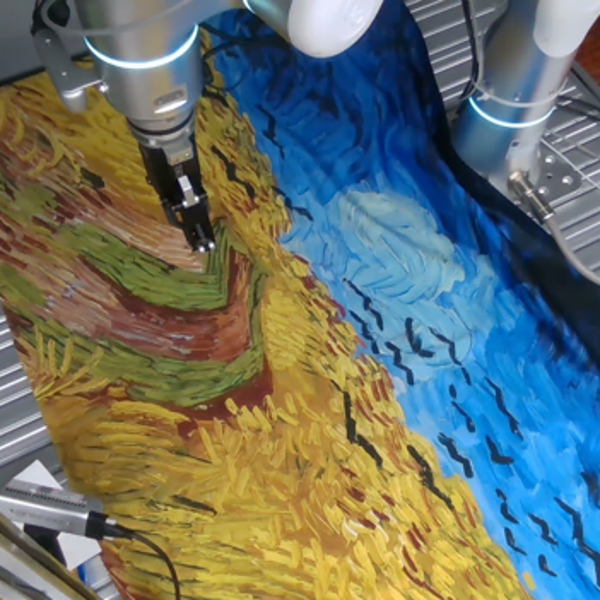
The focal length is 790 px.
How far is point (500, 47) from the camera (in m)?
0.994
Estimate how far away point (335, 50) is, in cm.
65.9
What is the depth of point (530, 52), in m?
0.967
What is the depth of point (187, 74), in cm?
71.6
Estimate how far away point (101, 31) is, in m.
0.649
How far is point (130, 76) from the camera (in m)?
0.699
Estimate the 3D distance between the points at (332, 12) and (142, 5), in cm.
15.1
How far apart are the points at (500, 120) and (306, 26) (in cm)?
52.9
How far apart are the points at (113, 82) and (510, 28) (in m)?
0.514
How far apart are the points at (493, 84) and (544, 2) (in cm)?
16.2
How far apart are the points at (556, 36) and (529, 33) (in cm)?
3.2
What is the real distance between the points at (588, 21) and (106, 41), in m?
0.591
